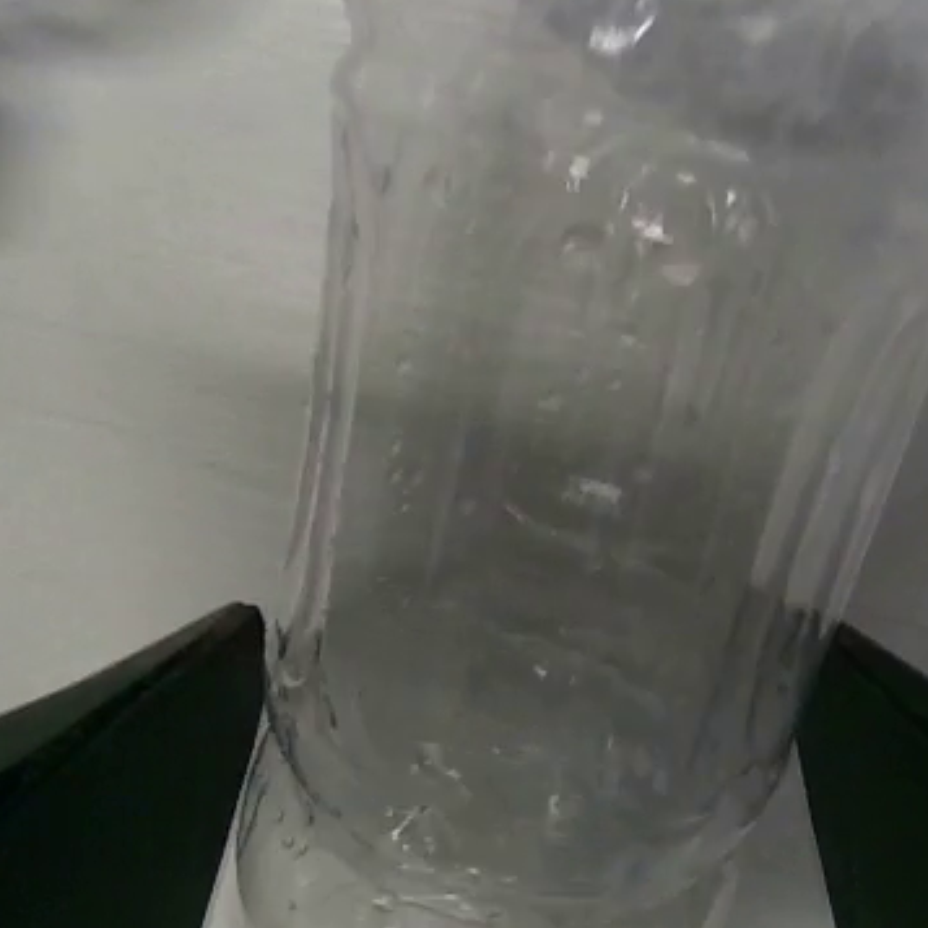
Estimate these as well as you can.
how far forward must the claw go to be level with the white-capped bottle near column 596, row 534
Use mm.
8
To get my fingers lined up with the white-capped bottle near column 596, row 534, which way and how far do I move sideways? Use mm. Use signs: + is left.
-10
